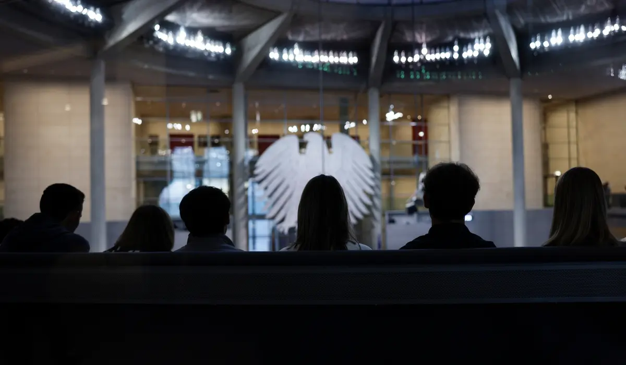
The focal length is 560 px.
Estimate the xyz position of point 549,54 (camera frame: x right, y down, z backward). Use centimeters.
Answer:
(631, -342, -1484)

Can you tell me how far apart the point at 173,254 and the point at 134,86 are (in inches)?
563

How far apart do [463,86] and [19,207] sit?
497 inches

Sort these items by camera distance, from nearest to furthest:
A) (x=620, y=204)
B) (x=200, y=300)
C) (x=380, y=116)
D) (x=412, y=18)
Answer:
(x=200, y=300) → (x=620, y=204) → (x=412, y=18) → (x=380, y=116)

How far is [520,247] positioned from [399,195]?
49.6ft

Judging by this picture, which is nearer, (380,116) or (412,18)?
(412,18)

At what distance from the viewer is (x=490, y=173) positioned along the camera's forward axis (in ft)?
57.8

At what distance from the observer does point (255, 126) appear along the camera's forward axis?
1642cm

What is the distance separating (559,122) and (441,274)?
16368 millimetres

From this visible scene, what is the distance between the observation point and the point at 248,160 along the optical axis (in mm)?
16094

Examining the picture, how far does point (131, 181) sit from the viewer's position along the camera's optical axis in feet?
49.6

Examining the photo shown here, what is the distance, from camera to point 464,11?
45.7ft

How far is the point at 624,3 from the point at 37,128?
14.4 metres

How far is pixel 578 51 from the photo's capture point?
1415 cm

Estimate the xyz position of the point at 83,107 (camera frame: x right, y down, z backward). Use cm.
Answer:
(-579, -189, -1401)

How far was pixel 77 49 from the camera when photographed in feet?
42.7

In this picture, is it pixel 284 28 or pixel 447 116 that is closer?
pixel 284 28

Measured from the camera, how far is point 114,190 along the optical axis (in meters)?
14.8

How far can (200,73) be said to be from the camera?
15.1 meters

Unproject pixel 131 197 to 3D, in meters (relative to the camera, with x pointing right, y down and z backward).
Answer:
(-4.94, 0.40, -15.12)

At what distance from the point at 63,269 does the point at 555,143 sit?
17.1m

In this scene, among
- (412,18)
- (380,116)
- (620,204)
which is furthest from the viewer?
(380,116)

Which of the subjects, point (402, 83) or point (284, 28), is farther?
point (402, 83)
